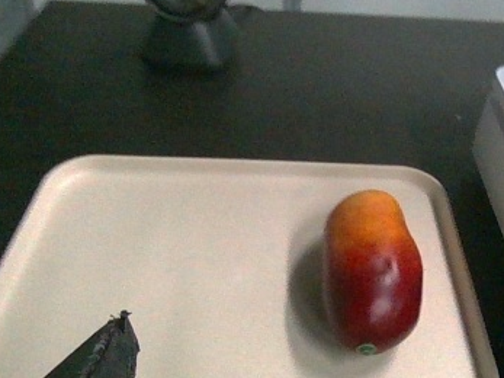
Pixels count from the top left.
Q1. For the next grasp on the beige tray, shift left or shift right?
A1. left

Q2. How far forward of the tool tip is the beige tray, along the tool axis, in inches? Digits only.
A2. 8.7

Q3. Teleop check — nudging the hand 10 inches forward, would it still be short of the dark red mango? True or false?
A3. False

